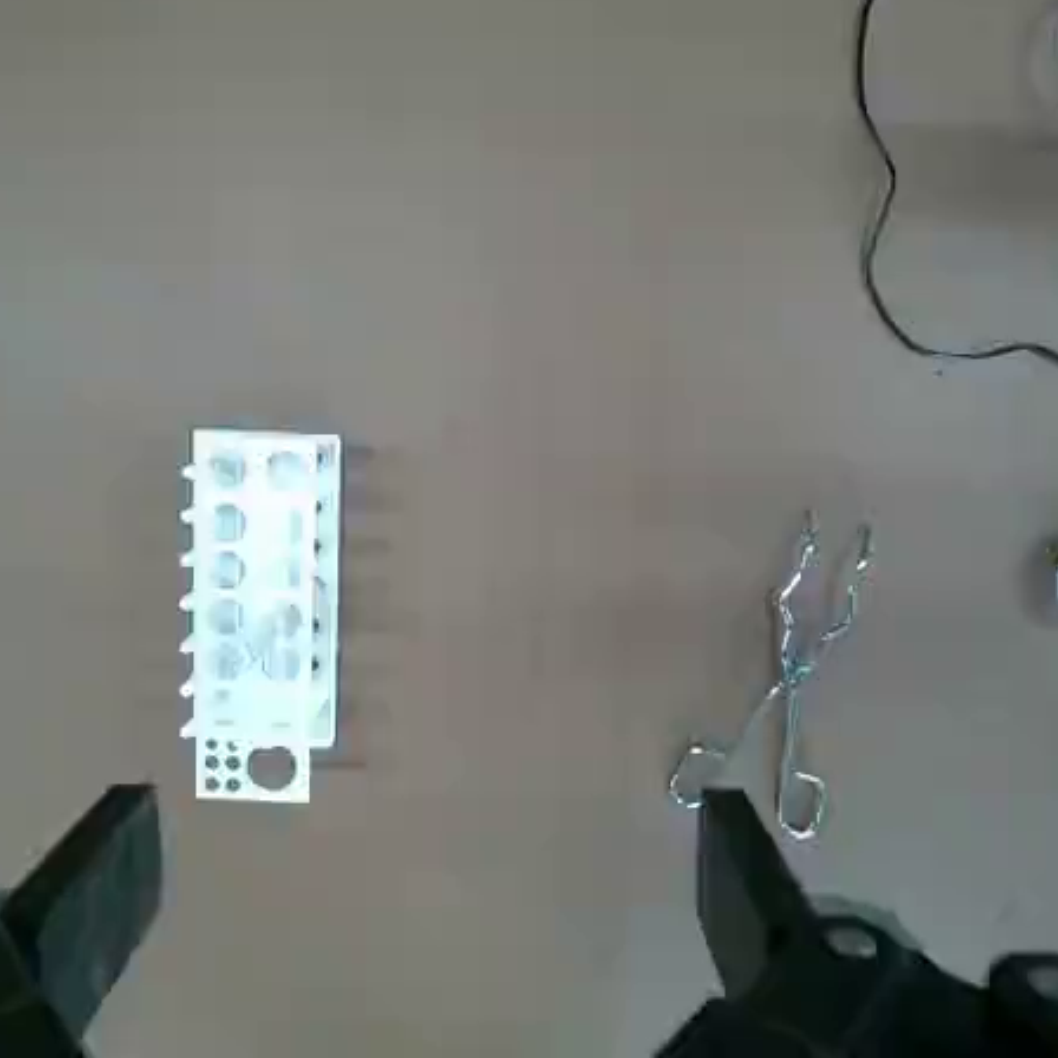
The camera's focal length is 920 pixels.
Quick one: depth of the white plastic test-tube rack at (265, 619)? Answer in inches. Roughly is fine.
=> Looks like 21 inches.
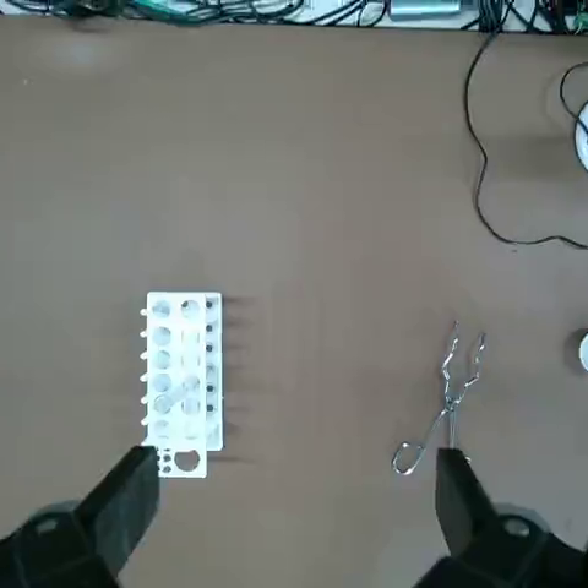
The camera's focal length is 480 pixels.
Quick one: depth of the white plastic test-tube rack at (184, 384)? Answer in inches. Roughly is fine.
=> Looks like 22 inches.
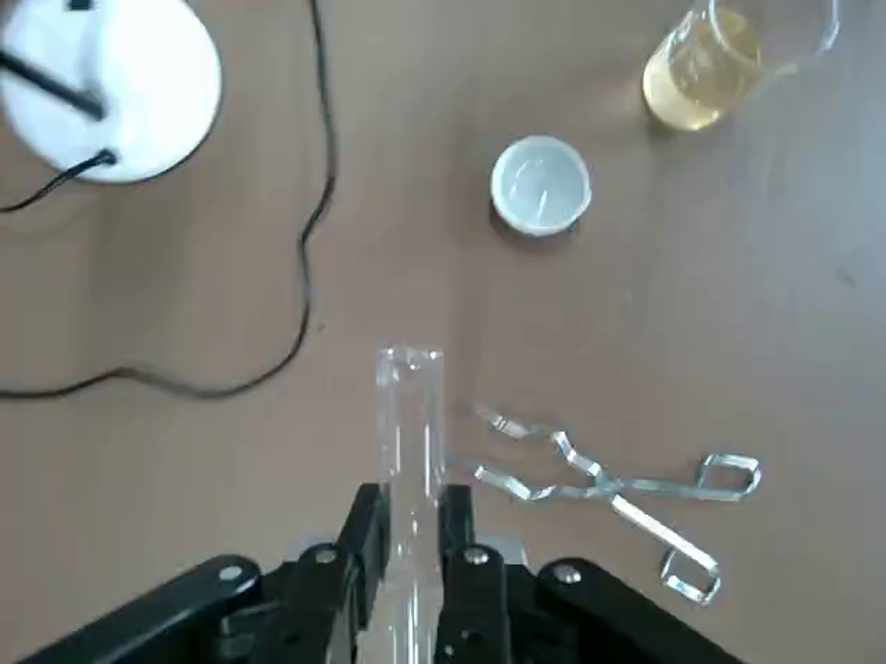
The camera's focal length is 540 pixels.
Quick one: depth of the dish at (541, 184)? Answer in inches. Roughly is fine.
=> Looks like 15 inches.
